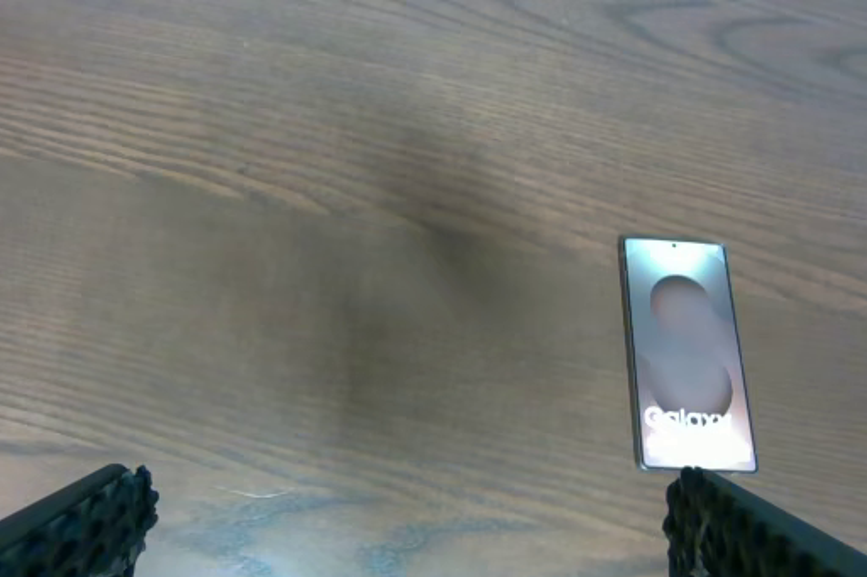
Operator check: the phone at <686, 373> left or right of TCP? Right
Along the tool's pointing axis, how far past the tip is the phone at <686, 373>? About 24.6 centimetres
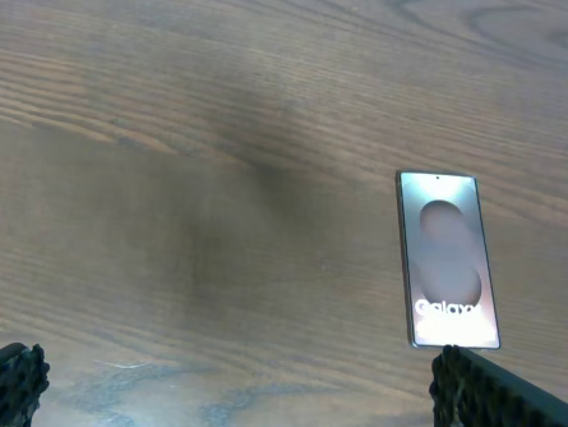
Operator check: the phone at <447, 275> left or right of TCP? Right
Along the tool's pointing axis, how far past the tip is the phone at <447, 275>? About 24.5 centimetres
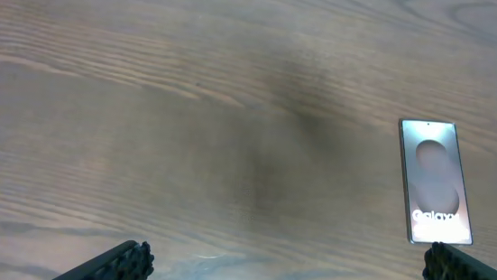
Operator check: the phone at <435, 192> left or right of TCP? Right
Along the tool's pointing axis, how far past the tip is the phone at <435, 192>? About 24.5 centimetres
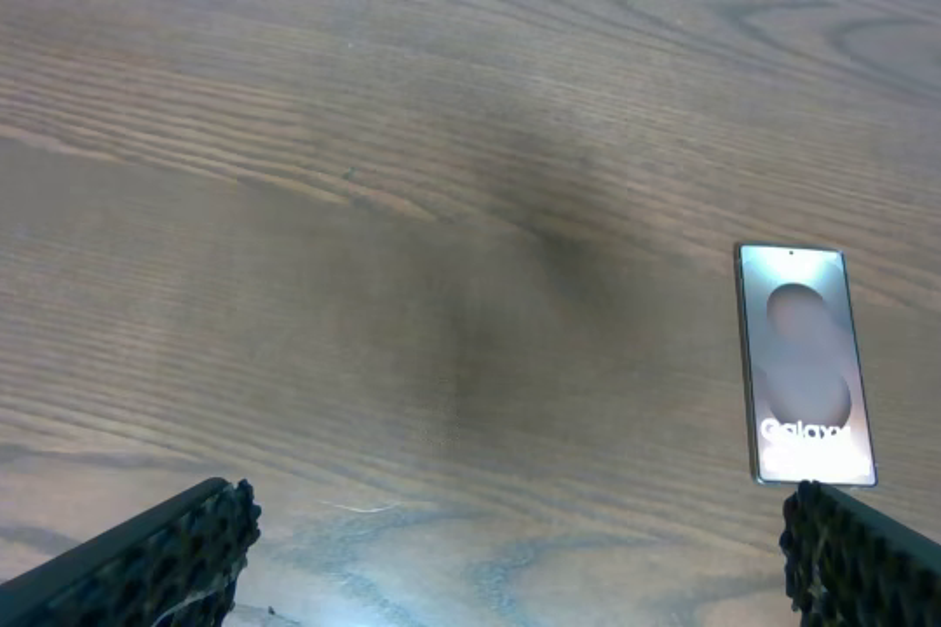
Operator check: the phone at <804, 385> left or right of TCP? Right
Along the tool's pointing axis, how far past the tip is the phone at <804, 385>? About 24.5 centimetres
